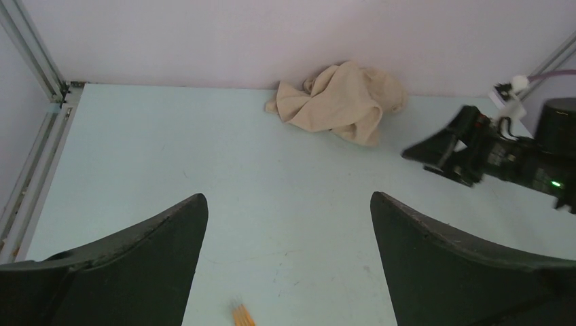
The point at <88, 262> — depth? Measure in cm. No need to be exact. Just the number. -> 7
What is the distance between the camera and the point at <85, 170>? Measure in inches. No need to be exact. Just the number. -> 19
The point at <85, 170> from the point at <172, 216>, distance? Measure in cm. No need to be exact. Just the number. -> 49
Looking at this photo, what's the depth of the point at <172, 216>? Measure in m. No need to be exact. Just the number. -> 0.11
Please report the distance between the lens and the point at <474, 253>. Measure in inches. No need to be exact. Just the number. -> 3
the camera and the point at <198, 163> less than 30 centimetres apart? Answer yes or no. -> no
